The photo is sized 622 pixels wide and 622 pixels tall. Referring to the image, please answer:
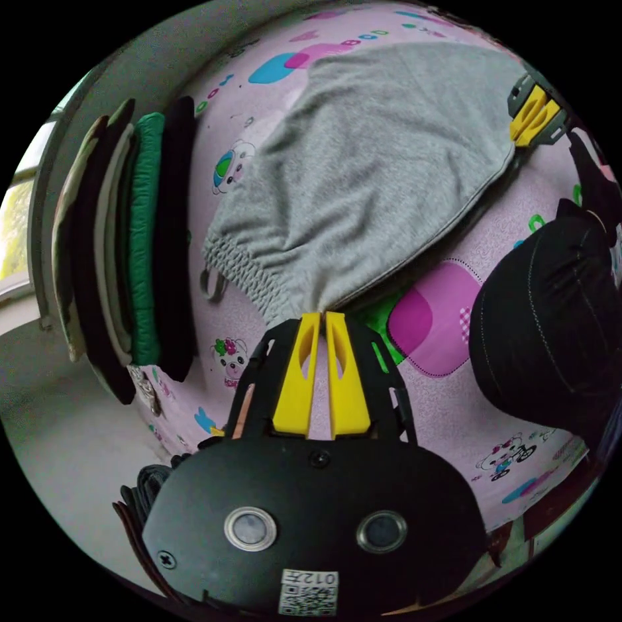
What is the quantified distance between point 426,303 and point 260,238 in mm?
228

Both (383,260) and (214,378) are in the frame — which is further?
(214,378)

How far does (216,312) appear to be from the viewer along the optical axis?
33.6cm

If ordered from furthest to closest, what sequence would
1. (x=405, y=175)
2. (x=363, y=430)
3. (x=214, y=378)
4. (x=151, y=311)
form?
(x=214, y=378), (x=151, y=311), (x=405, y=175), (x=363, y=430)

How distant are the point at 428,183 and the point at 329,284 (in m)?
0.173

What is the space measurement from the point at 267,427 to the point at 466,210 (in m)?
0.259

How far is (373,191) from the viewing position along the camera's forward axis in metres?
0.187

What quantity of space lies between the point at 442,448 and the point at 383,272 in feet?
1.039

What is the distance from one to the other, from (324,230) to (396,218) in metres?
0.085

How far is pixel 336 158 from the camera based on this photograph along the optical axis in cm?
19.0

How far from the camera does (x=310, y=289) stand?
0.714 feet

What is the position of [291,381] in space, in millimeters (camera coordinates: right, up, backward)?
(-9, -30, -76)

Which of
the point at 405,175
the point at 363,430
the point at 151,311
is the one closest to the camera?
the point at 363,430

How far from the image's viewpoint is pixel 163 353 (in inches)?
12.45

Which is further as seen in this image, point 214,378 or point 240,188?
point 214,378

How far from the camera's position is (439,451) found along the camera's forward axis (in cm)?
22.0

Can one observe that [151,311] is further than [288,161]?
Yes

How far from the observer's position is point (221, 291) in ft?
1.050

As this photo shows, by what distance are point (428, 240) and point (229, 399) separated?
47.1 cm

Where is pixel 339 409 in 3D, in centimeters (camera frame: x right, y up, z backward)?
(1.1, -3.8, -6.6)

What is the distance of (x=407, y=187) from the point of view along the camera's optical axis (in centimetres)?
17.3

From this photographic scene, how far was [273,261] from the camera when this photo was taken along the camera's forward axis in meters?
0.231

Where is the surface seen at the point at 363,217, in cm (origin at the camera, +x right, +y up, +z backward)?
(5.9, 10.6, -19.2)
